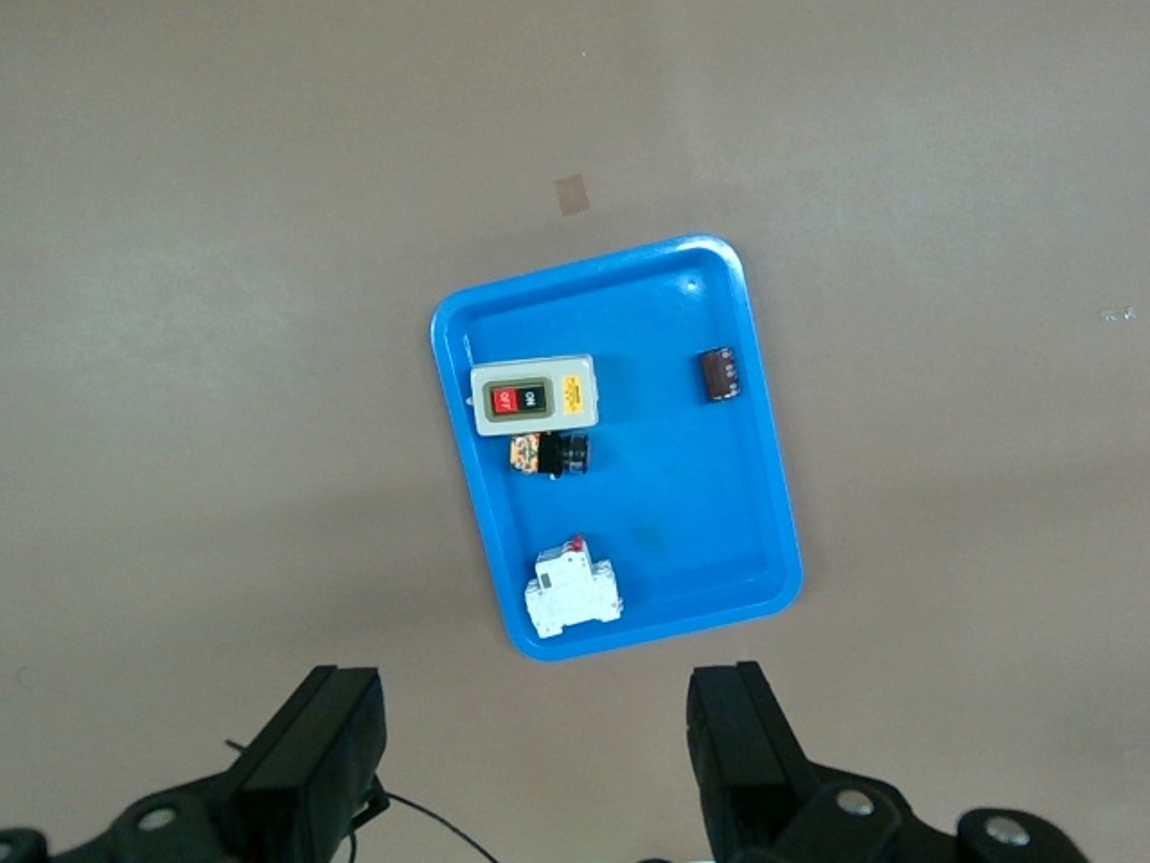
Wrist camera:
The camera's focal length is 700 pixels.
Prompt: Would the blue tray make it through a 0.1 metres-wide passage?
1. No
2. Yes
Response: 1.

Prompt: How much distance separates the camera from the blue tray?
1. 0.620 metres
2. 0.286 metres
3. 0.421 metres
4. 0.194 metres
Response: 1.

